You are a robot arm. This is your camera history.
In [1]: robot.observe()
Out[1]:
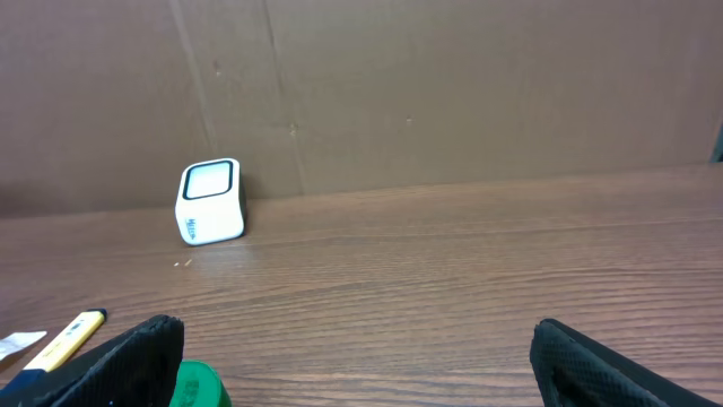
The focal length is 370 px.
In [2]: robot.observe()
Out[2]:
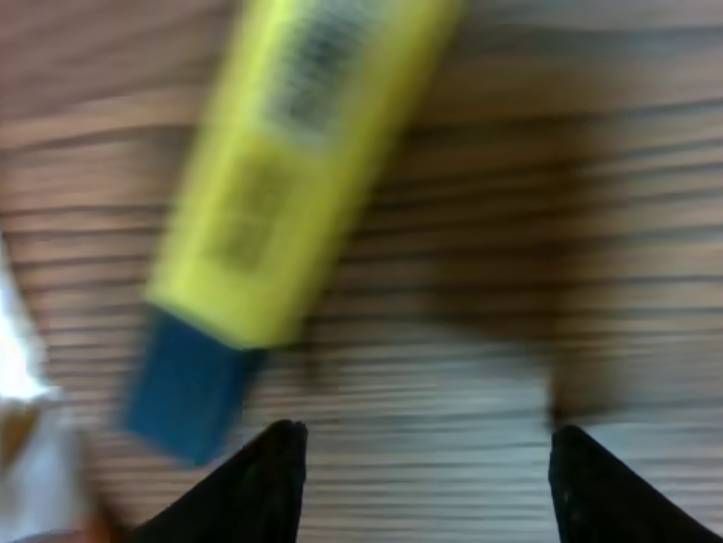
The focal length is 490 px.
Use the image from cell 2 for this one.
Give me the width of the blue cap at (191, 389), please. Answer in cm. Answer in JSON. {"value_cm": 2.1}
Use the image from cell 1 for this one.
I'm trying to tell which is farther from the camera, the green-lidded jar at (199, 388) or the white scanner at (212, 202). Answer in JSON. {"value": "white scanner"}
